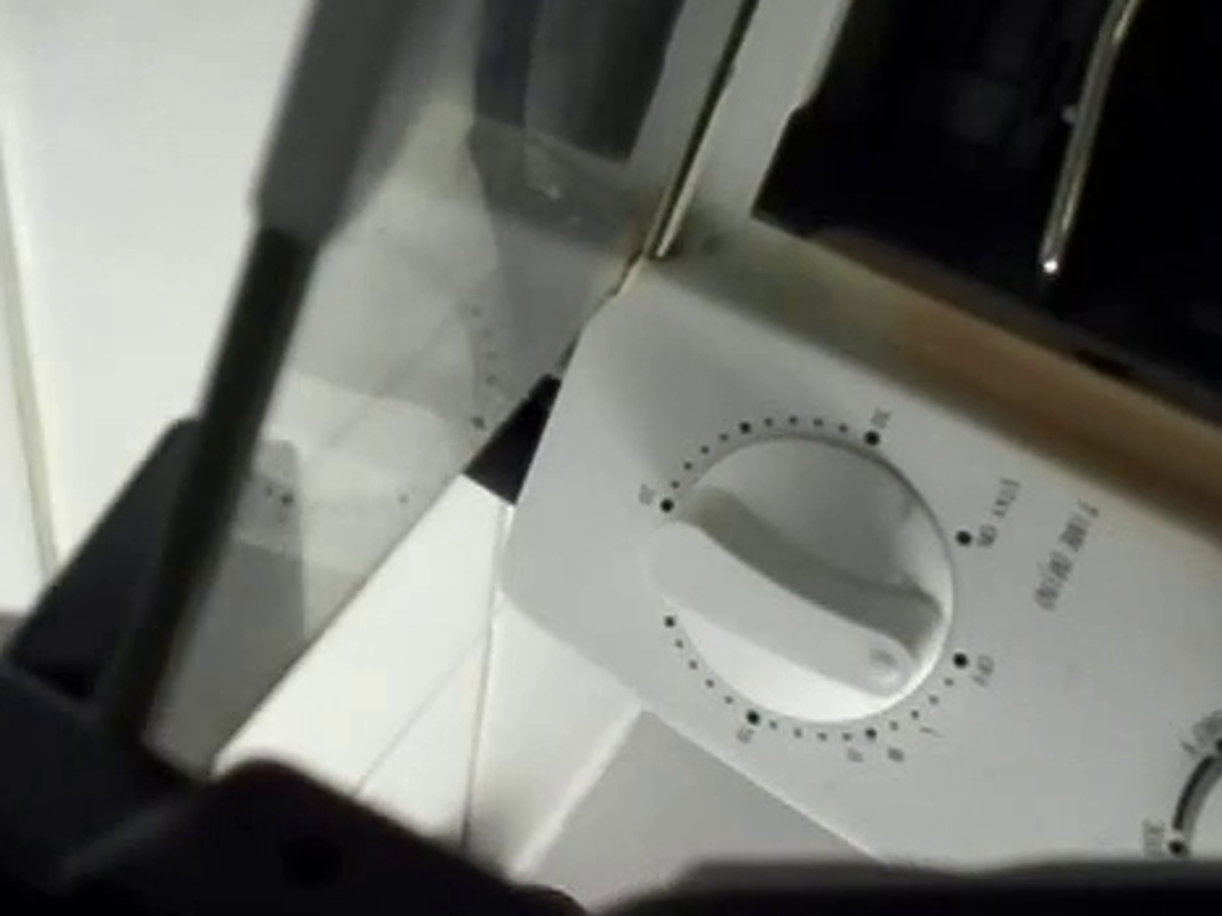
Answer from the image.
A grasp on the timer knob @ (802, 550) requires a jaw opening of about 4 centimetres.
